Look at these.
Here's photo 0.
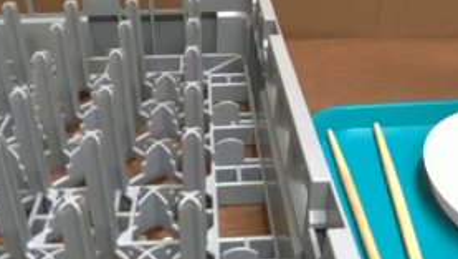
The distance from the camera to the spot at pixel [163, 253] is 0.292 m.
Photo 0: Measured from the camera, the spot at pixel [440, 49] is 0.586 m away.
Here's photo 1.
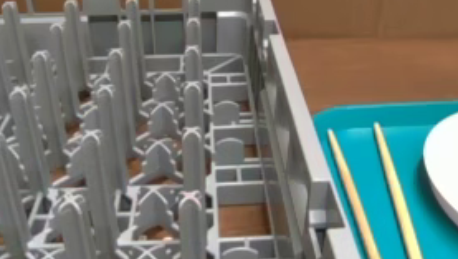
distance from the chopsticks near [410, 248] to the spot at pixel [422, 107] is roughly 0.159 m
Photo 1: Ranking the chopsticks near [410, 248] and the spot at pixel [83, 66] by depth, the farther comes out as the spot at pixel [83, 66].
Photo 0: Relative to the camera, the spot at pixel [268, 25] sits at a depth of 0.372 m.
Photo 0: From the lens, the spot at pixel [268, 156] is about 0.361 m away.
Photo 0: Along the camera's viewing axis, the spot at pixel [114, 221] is 0.315 m out.
